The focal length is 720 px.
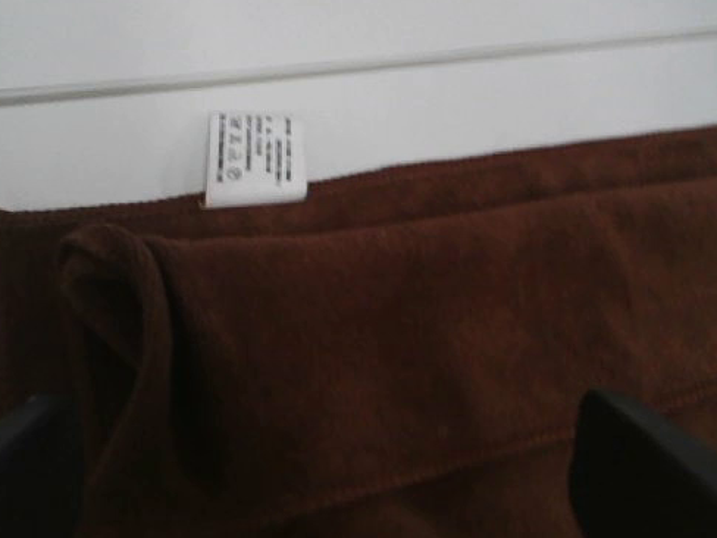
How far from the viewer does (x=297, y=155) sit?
211 mm

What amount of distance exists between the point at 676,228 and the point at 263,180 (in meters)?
0.137

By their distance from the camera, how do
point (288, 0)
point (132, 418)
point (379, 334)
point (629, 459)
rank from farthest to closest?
1. point (288, 0)
2. point (379, 334)
3. point (132, 418)
4. point (629, 459)

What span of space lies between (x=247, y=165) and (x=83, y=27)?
0.061 meters

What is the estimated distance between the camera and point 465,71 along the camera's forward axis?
245 millimetres

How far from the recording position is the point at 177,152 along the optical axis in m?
0.200

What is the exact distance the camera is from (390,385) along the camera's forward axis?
0.190 metres

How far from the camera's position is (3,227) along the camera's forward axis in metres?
0.176

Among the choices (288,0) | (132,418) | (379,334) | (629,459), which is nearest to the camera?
(629,459)

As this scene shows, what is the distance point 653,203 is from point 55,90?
187 millimetres

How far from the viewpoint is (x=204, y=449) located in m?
0.169

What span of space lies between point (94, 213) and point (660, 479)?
14.4cm

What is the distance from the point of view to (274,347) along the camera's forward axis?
0.583 ft

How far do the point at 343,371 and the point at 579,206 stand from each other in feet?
0.321

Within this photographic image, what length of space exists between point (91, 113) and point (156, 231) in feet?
0.125

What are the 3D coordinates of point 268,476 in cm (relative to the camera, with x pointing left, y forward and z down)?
(2.1, 17.1, 4.9)

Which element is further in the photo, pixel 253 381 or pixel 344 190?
pixel 344 190

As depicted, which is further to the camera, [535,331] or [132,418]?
[535,331]

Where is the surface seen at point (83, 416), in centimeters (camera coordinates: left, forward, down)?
(6.4, 16.7, 3.4)

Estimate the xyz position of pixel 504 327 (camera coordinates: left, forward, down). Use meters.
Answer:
(-0.042, 0.209, 0.016)

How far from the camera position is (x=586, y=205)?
232 mm

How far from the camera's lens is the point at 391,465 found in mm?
182

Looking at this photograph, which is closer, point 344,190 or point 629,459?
point 629,459
